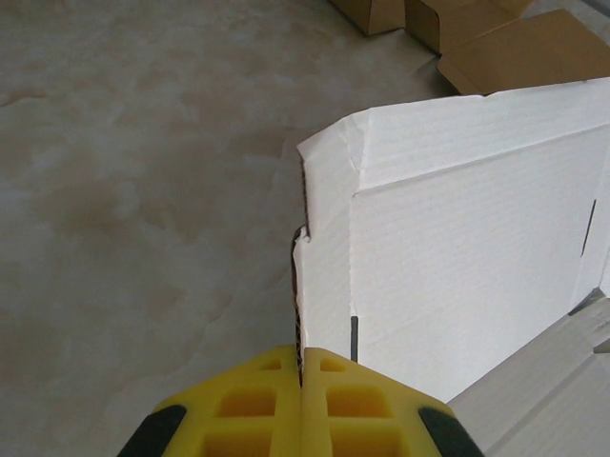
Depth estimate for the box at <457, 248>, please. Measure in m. approximately 0.16m
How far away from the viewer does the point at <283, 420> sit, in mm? approximately 60mm
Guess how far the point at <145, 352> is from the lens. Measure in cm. approximately 19cm
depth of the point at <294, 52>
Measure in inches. approximately 13in
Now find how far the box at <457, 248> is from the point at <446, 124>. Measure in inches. approximately 2in
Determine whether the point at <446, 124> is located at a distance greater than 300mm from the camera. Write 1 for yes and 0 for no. 0
